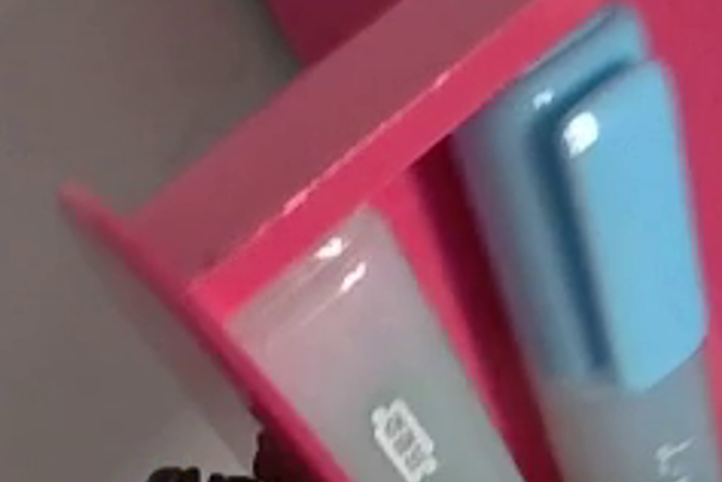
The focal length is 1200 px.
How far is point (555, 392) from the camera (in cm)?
15.4
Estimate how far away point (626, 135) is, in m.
0.127
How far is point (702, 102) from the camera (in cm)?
16.1
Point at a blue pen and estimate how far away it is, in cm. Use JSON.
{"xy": [571, 157], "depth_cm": 12.4}
